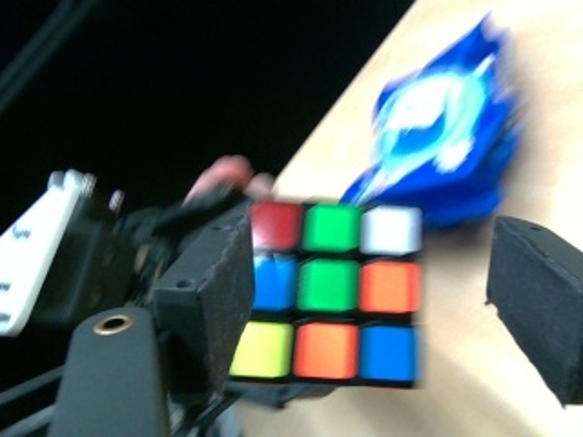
Input: What does the cube measure across? Reply in plain English.
Output: I'd put it at 2.3 centimetres.
Input: The cube — depth? Reply in plain English.
Output: Looks like 15.4 centimetres.
